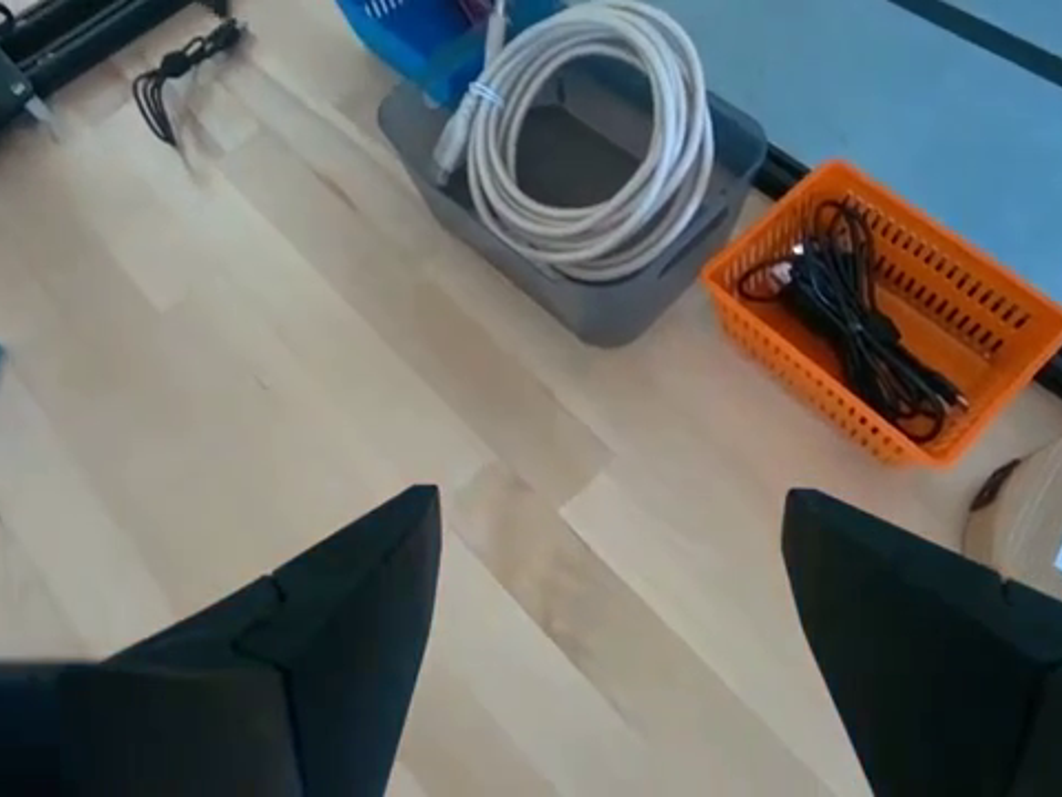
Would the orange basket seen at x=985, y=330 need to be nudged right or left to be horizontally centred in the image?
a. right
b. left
b
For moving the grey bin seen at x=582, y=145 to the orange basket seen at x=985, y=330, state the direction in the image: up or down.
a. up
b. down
b
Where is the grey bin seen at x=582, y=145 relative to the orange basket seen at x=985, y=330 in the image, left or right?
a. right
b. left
b
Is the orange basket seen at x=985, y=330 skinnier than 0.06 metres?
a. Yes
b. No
b
